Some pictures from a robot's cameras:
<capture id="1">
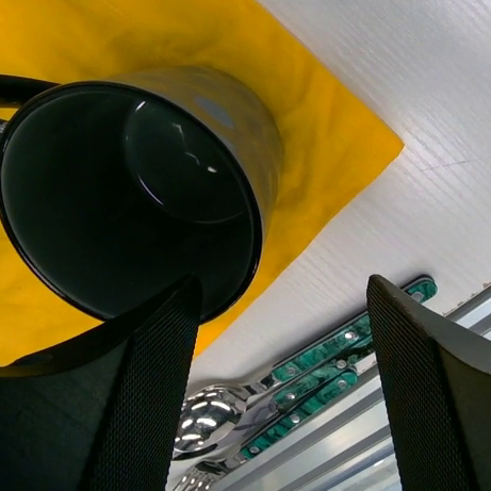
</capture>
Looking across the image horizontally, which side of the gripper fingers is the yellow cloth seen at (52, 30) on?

left

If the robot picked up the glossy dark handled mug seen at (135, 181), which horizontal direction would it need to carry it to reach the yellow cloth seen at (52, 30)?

left

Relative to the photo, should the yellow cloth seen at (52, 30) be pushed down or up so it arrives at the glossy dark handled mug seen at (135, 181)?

down

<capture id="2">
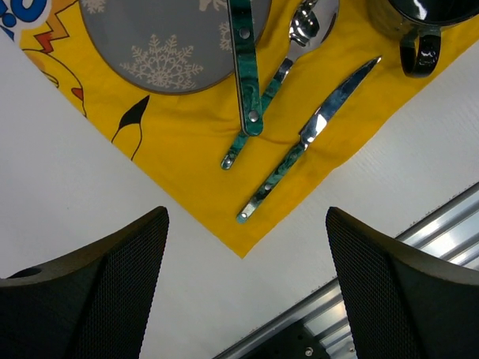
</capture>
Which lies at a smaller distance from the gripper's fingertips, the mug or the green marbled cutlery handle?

green marbled cutlery handle

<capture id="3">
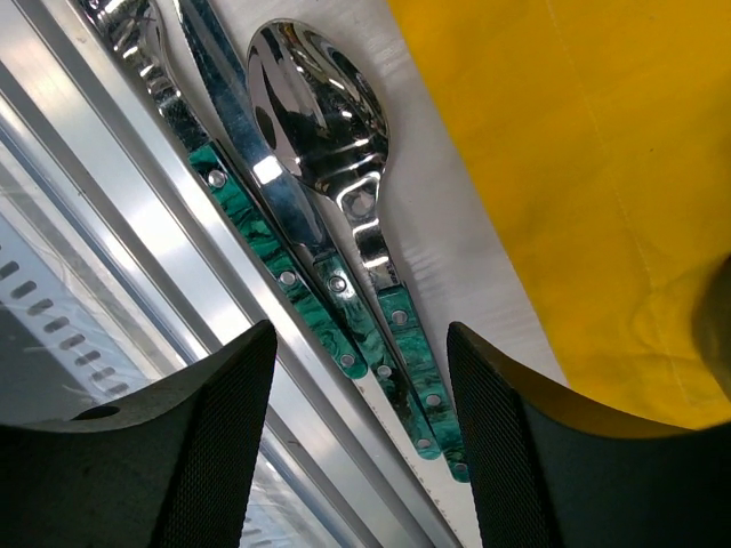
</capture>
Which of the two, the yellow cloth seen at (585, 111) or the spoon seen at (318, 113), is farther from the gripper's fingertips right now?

yellow cloth

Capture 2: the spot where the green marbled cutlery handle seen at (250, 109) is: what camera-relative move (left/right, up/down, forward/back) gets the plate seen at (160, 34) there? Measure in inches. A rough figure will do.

right by 4, down by 5, back by 6

